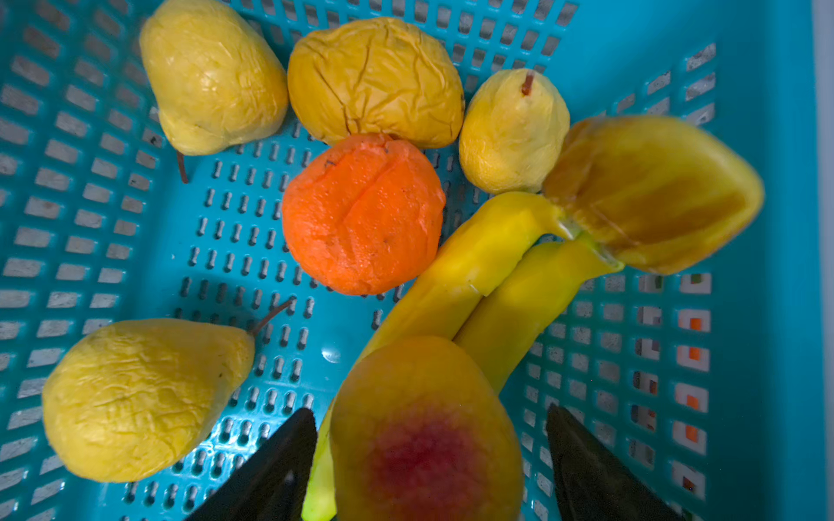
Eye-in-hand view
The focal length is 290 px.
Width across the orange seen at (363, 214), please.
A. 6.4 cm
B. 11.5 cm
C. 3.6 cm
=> A
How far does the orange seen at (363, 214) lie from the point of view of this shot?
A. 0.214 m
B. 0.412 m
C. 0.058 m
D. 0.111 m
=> D
